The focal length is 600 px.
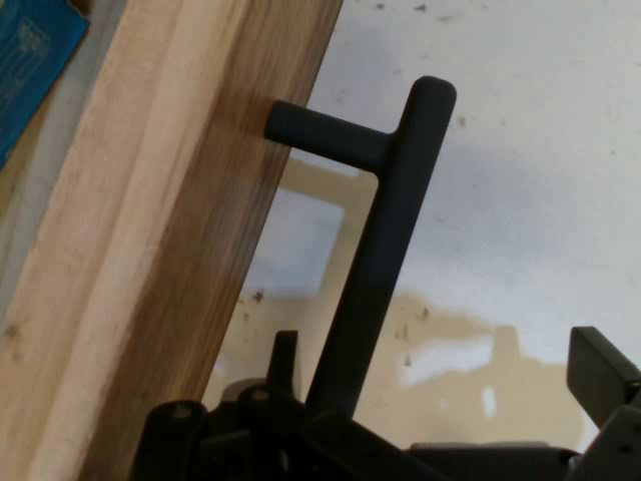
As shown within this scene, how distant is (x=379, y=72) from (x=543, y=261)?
10.9cm

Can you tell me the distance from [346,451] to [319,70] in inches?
8.10

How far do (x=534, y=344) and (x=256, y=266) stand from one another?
12.0cm

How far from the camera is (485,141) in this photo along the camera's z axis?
0.26m

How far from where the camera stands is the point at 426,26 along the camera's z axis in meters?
0.27

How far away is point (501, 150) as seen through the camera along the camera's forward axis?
0.26 m

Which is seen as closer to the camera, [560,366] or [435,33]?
[560,366]

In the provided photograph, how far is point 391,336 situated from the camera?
0.832 feet

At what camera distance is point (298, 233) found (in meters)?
0.26

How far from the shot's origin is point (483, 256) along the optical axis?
0.840 feet

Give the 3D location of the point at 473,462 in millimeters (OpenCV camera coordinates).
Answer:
(26, 39, 106)

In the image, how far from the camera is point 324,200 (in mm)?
265

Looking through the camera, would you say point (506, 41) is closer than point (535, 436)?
No

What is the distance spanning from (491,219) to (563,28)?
92mm

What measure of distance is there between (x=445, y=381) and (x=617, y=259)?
0.286 feet

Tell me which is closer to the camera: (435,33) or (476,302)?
(476,302)

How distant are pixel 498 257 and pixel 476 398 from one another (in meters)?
0.06

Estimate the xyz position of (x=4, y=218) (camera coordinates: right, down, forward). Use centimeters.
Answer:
(-14.1, -0.9, 27.2)

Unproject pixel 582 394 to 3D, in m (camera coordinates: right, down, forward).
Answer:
(0.070, 0.041, 0.164)

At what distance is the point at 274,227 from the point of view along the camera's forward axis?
265 mm

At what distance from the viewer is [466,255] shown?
25.6 cm
